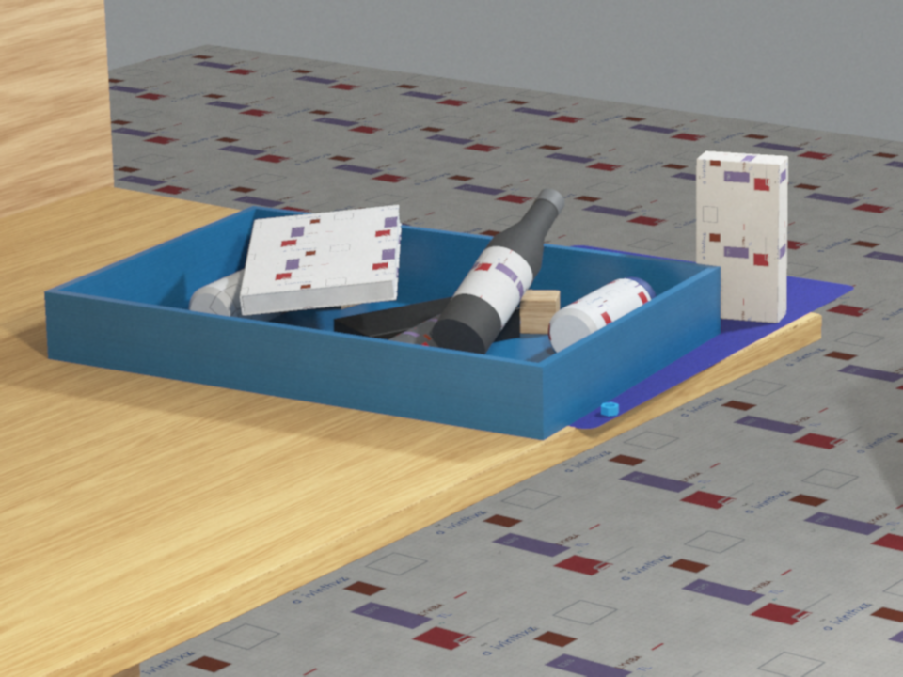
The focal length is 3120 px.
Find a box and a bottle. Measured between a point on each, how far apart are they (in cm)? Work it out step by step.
Box: pixel (745, 231), depth ≈ 337.8 cm
Bottle: pixel (498, 280), depth ≈ 320.0 cm
Gap in the image plane ≈ 27.6 cm
Depth gap = 337.8 − 320.0 = 17.8 cm
Total distance = √(gap in the image plane² + depth gap²) = √(27.6² + 17.8²) = 32.8 cm
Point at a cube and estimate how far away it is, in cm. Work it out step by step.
Pixel: (538, 310)
Opposite edges: (539, 291), (539, 333)
Size in the image = 333 − 291 = 42 px
Physical size ≈ 4.6 cm
Distance = focal length × physical size / size in the image = 3120 × 4.6 / 42 = 341.7 cm
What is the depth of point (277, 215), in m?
3.61
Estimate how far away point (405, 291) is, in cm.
353.5
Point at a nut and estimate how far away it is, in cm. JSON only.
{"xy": [609, 409], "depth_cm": 309.9}
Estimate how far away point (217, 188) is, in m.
7.86
